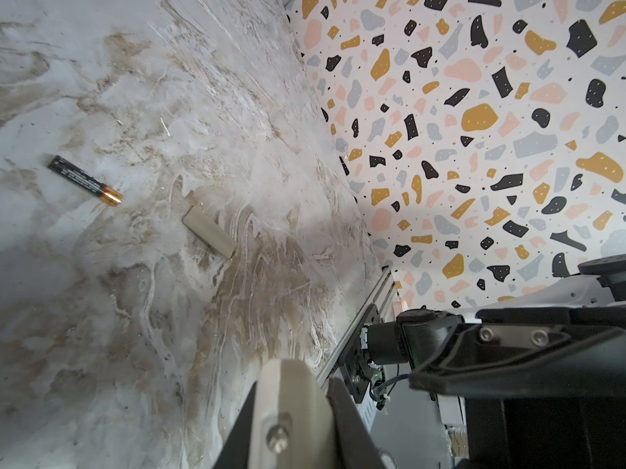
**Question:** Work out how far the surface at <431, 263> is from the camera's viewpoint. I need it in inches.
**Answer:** approx. 27.8 in

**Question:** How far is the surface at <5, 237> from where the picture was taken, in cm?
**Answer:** approx. 13.6 cm

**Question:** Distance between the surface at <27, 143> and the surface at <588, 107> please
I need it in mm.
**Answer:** approx. 830 mm

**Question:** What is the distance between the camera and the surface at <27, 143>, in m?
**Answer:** approx. 0.158 m

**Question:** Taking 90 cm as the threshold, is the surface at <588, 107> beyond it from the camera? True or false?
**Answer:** false

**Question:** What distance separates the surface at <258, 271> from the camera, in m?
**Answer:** approx. 0.300 m

